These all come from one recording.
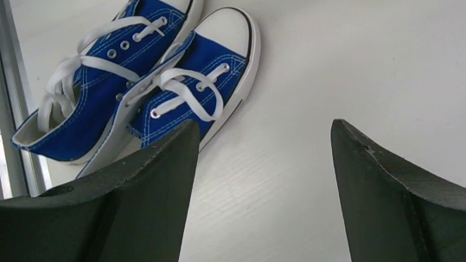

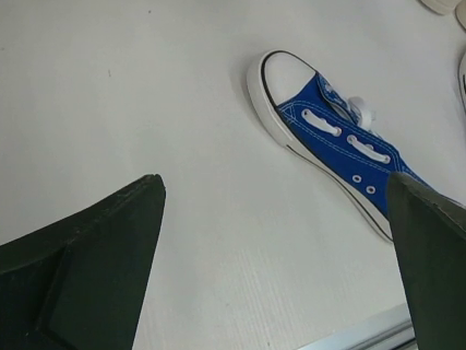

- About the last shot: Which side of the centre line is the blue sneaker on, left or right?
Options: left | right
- right
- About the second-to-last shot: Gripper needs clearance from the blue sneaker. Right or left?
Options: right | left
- right
